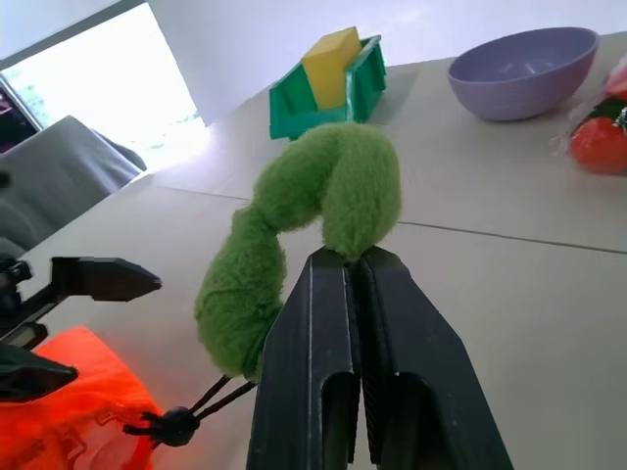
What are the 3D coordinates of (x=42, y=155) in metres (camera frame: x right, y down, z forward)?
(-0.624, -0.185, 0.893)

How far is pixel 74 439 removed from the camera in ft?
0.666

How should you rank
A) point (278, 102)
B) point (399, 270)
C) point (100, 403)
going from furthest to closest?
1. point (278, 102)
2. point (100, 403)
3. point (399, 270)

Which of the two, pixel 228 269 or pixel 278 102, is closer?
pixel 228 269

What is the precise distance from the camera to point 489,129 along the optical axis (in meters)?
0.388

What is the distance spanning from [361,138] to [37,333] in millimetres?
249

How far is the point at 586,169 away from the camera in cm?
29.3

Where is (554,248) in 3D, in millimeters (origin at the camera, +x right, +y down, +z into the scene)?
(157, 9, 246)

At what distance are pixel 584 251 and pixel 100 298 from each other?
314 millimetres

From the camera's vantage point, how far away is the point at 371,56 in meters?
0.549

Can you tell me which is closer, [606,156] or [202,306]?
[202,306]

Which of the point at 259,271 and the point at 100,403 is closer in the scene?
the point at 259,271

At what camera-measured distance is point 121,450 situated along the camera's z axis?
211mm

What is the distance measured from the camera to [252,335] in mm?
96

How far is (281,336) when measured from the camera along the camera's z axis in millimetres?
67

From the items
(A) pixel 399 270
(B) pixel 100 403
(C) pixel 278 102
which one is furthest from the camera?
(C) pixel 278 102

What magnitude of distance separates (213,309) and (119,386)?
0.589 feet

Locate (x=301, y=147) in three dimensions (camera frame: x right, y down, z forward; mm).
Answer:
(-2, -24, 106)

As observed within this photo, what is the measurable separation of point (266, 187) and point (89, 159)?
1.049 m

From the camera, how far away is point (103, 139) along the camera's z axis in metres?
1.029

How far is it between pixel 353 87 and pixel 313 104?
14.4 centimetres

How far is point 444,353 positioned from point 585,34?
1.525 ft

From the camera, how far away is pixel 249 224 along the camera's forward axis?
0.354ft
